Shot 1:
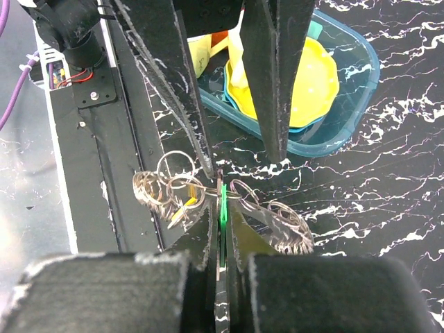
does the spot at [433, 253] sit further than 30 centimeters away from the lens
Yes.
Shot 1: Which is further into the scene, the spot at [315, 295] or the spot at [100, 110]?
spot at [100, 110]
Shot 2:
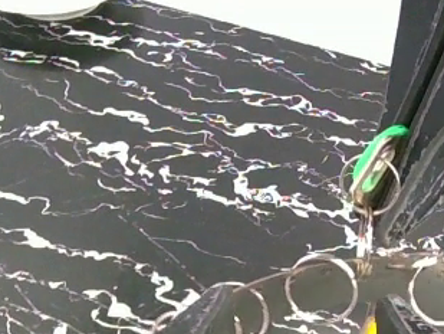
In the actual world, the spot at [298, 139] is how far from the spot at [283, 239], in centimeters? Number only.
13.7
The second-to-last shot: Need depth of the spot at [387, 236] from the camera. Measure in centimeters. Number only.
44.5
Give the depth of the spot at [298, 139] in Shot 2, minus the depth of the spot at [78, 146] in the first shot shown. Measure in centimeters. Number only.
16.9
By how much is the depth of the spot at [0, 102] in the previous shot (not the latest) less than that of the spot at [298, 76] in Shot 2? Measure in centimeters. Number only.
22.5
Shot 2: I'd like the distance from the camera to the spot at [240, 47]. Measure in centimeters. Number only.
72.8
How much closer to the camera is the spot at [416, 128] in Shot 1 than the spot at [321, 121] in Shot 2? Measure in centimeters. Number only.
13.3
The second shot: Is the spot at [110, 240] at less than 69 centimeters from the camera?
Yes.
